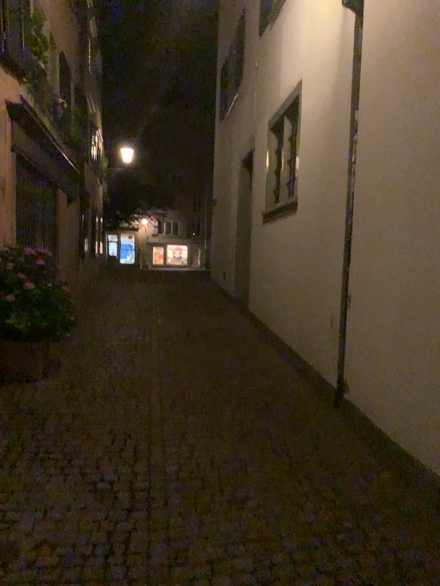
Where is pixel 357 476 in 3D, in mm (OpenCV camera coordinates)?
(856, 1174, 3020)

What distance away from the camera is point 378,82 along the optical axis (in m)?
3.44

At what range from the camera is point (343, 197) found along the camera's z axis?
4.11 meters

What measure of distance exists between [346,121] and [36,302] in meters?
3.23

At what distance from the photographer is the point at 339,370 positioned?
4.04 metres

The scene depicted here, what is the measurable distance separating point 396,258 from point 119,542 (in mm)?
2308

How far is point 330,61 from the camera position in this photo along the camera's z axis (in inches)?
173

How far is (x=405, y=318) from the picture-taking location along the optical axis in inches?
119

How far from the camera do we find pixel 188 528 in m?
2.53

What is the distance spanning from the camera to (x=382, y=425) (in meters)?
3.27

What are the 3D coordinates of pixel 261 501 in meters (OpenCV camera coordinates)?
(0.24, 1.21, 2.76)

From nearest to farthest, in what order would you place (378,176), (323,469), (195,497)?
(195,497), (323,469), (378,176)

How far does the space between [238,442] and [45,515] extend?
4.72 ft

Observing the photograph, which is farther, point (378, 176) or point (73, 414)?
point (73, 414)

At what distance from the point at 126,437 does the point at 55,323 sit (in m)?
1.69

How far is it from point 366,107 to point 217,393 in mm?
2717

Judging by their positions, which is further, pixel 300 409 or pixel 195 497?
pixel 300 409

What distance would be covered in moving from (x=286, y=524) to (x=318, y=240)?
8.94 ft

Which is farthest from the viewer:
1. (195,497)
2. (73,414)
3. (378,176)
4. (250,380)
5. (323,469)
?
(250,380)

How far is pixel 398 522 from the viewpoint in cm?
255

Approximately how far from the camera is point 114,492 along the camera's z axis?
286 centimetres

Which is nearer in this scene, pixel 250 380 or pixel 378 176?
pixel 378 176

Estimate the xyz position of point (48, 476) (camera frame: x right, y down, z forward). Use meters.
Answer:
(-1.05, 1.16, 2.99)
